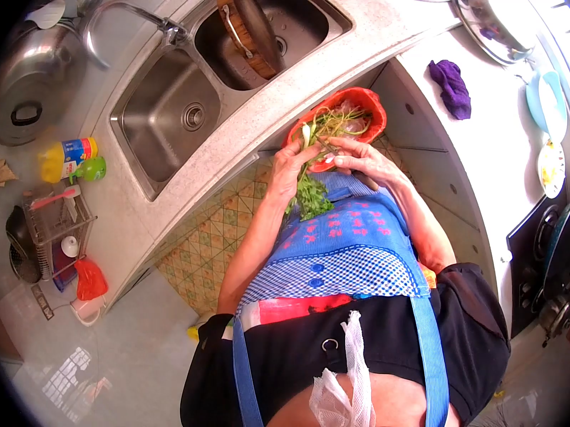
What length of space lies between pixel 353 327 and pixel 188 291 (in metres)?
2.013

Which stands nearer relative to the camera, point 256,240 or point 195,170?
point 256,240

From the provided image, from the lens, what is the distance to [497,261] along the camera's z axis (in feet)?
1.466

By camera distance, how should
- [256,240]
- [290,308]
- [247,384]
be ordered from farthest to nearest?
1. [256,240]
2. [290,308]
3. [247,384]

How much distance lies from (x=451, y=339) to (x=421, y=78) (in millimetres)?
536

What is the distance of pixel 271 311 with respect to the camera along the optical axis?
22.0 centimetres

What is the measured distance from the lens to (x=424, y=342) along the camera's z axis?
14.2 cm

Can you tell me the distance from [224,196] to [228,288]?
109.5cm

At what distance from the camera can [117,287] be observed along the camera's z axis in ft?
2.641

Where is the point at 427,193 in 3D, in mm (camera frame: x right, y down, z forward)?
(838, -120, 1095)

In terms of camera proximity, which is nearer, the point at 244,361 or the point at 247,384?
the point at 247,384

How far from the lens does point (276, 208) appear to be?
36.5 cm

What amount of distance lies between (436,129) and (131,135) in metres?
1.059

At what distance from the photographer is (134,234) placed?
2.150 ft

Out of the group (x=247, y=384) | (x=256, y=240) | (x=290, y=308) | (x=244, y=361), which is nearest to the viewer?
(x=247, y=384)

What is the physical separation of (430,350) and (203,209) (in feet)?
4.849

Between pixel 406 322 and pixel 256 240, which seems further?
pixel 256 240

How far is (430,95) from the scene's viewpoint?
0.386m

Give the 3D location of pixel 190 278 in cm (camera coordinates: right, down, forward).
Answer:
(-83.9, 57.4, 174.8)

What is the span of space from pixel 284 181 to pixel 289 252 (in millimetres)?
116

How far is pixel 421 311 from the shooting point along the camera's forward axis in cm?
16.7

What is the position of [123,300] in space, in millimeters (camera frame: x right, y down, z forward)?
(-1490, 792, 1485)

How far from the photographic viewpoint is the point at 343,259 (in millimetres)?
255
